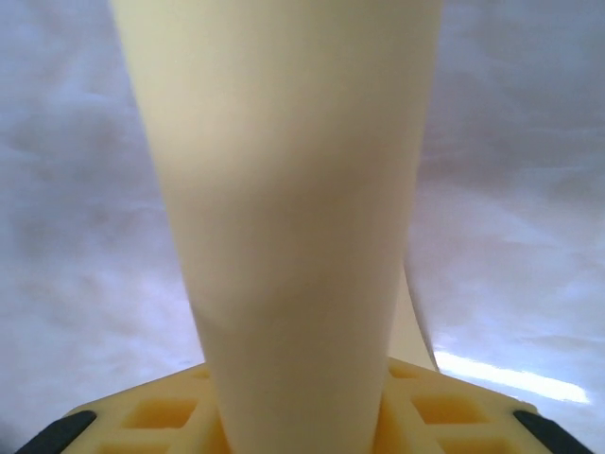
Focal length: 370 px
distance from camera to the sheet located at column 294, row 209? 1.8 in
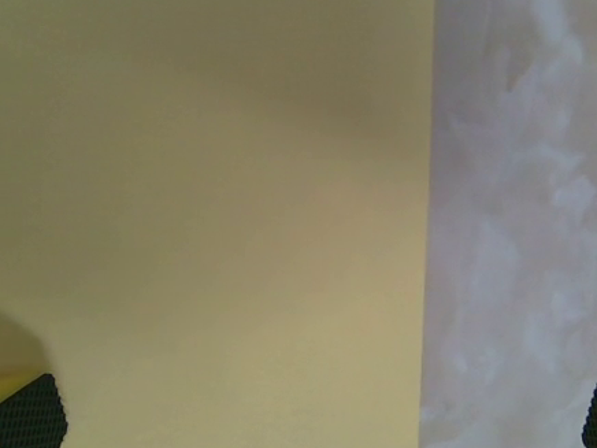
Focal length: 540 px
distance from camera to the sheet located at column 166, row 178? 4.0 in
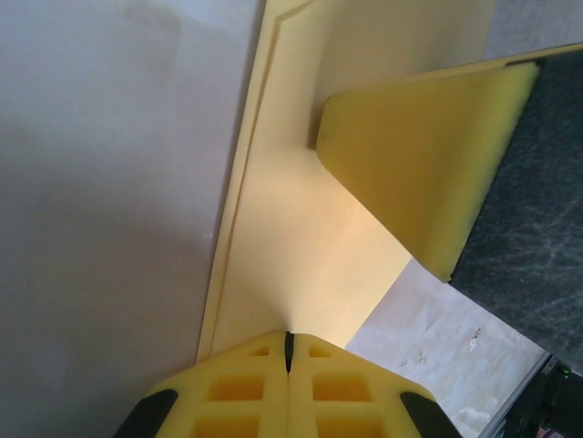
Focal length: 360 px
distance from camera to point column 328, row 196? 3.6 in
